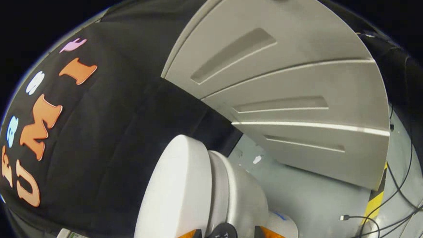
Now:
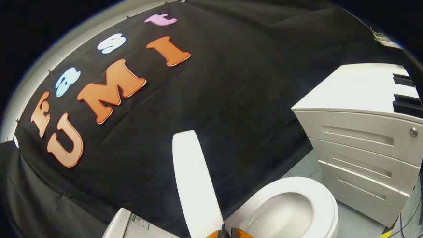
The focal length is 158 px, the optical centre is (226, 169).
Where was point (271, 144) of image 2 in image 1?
[201, 124]
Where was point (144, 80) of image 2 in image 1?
[60, 107]
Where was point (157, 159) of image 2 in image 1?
[94, 174]
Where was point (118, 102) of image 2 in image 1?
[46, 135]
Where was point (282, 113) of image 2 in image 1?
hidden
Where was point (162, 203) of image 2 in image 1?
[119, 214]
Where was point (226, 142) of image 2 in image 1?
[149, 137]
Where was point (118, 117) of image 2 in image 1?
[50, 148]
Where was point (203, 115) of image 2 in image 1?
[117, 118]
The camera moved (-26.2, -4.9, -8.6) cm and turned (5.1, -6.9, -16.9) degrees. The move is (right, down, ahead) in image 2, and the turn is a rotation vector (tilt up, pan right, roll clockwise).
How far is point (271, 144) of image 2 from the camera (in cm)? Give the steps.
Same point in image 1: (201, 124)
Lens distortion: too large to triangulate
Depth by eye ≈ 103.4 cm
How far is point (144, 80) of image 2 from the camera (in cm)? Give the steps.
Same point in image 1: (60, 107)
Lens distortion: too large to triangulate
Depth by eye ≈ 66.0 cm
